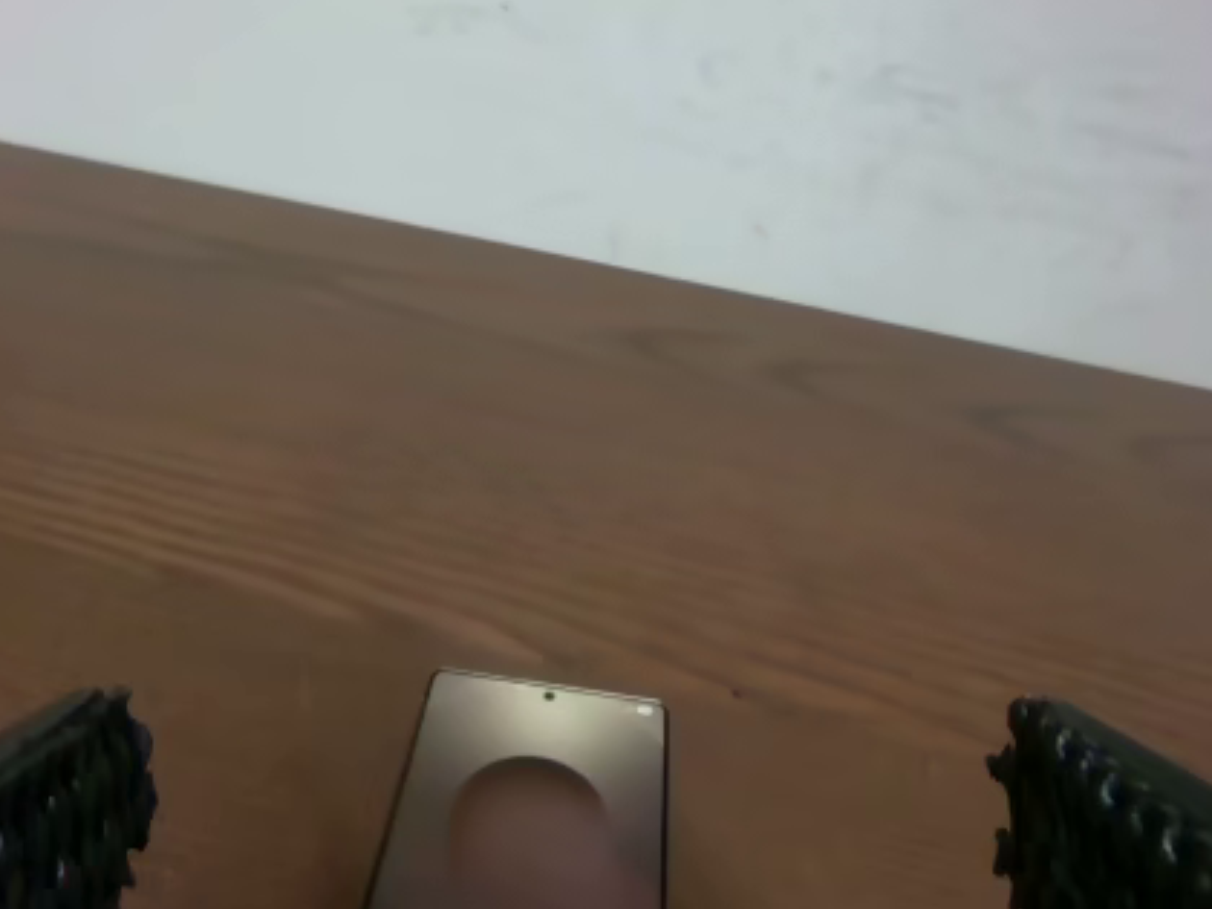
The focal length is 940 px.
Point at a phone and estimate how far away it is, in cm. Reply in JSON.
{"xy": [520, 852], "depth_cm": 25.8}
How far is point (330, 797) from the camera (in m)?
0.262
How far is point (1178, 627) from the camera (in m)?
0.389
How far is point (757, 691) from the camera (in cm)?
32.3
